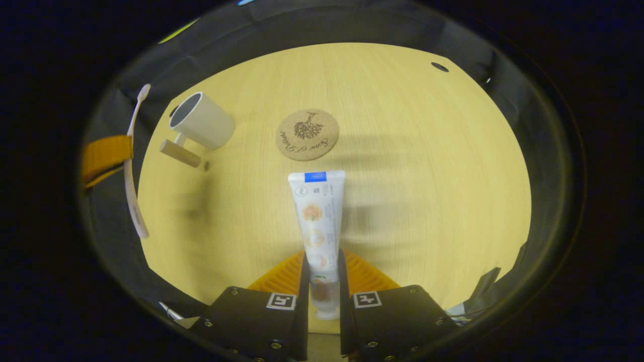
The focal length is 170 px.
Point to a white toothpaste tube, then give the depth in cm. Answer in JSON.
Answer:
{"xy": [317, 211], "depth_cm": 10.7}

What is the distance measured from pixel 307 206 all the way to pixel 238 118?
0.856ft

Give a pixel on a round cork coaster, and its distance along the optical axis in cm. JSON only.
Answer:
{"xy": [307, 134], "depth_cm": 21.4}

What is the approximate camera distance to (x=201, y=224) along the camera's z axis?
0.696 feet

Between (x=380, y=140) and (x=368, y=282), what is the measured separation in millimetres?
192

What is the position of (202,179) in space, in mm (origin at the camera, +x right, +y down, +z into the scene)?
(-216, -10, 232)

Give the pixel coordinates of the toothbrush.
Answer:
(130, 184)

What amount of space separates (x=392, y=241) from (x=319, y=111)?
0.753 feet

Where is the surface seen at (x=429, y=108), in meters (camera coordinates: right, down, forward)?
(0.188, -0.153, 0.208)

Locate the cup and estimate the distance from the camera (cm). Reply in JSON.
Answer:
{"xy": [201, 120], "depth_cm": 16.7}

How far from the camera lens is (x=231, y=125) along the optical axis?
237 millimetres

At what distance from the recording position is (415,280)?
152 millimetres

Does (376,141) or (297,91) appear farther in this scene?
(297,91)

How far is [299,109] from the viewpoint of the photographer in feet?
0.77

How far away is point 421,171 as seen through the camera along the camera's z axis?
186 millimetres

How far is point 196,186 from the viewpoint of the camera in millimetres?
230

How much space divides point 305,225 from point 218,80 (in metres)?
0.56

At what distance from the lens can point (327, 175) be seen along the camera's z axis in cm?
10.4

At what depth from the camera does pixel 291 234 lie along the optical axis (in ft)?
0.63

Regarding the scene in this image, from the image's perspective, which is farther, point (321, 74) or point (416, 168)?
point (321, 74)

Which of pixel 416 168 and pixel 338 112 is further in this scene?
pixel 338 112
